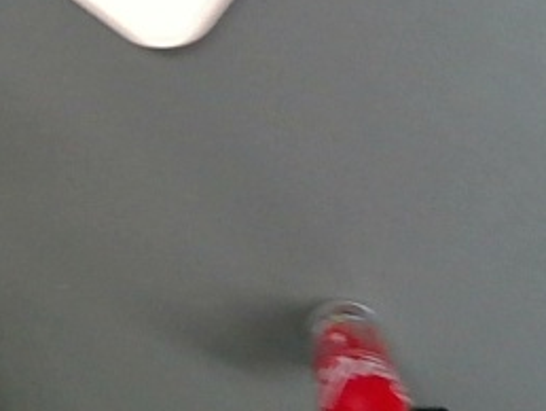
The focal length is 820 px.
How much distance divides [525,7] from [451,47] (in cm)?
5.4

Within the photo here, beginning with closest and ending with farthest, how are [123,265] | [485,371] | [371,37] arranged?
1. [371,37]
2. [123,265]
3. [485,371]

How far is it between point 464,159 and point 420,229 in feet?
0.19

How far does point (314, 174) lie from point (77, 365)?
0.22 meters

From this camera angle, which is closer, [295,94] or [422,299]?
[295,94]

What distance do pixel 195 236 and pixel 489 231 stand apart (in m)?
0.20

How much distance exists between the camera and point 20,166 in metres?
0.55

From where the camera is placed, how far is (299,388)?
61.1 centimetres

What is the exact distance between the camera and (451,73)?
1.808 ft

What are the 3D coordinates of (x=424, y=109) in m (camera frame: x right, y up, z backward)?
(0.101, 0.066, -0.557)

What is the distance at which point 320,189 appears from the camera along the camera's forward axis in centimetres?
56.9

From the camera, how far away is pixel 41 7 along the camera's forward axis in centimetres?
52.1

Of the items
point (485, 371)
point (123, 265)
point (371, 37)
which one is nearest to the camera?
point (371, 37)

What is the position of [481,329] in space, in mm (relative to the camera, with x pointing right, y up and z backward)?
(148, -88, -605)

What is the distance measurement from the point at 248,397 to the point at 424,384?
0.13 meters

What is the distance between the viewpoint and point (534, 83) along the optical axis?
55.6 centimetres

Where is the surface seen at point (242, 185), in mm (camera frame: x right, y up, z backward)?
(-22, 14, -565)

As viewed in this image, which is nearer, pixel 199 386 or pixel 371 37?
pixel 371 37

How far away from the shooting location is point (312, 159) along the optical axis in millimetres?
563

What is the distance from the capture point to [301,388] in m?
0.61

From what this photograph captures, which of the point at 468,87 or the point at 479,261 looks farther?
the point at 479,261

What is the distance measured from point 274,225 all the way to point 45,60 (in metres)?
0.19

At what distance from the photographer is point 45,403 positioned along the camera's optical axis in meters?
0.60
